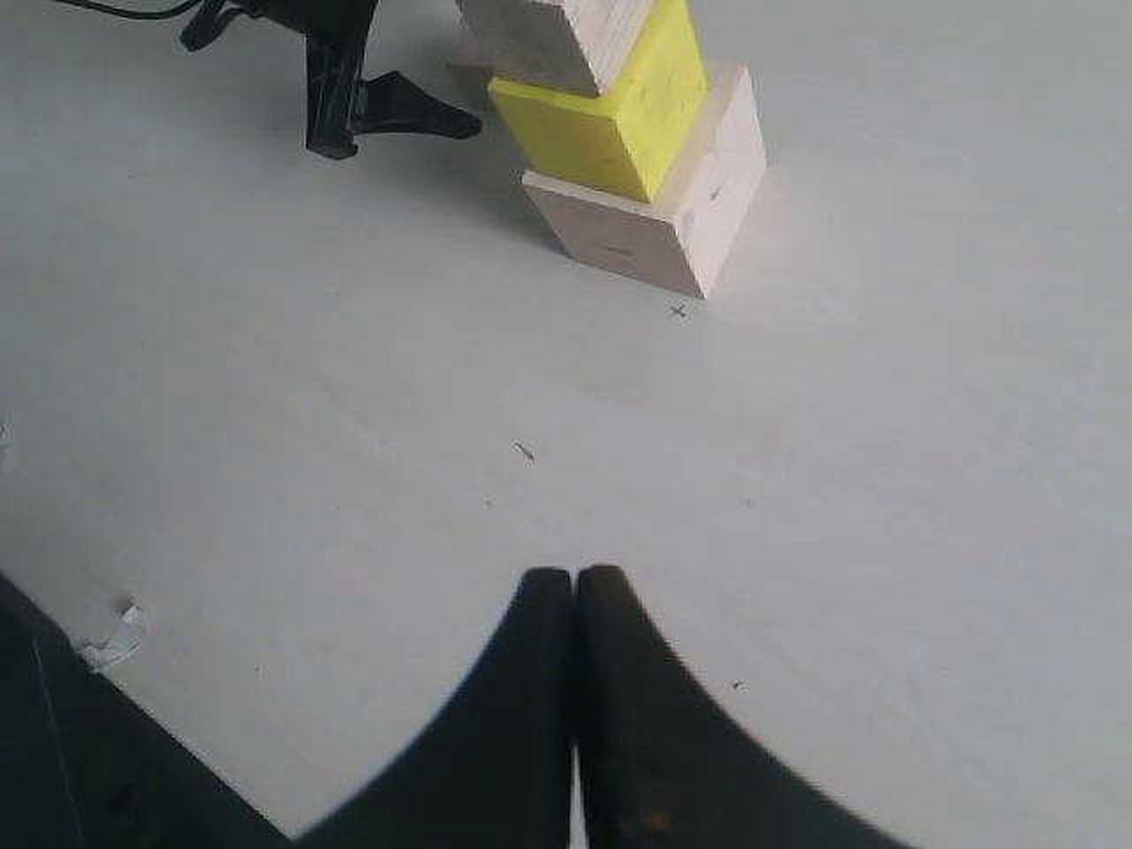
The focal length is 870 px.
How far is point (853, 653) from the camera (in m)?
0.367
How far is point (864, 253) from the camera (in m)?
0.422
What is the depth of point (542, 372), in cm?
46.3
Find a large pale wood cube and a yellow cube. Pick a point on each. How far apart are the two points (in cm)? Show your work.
Large pale wood cube: pixel (669, 243), depth ≈ 39.6 cm
Yellow cube: pixel (614, 142), depth ≈ 34.1 cm
Offset in the image plane ≈ 4.1 cm
Depth offset = 39.6 − 34.1 = 5.5 cm
Distance = √(offset in the image plane² + depth offset²) = √(4.1² + 5.5²) = 6.9 cm
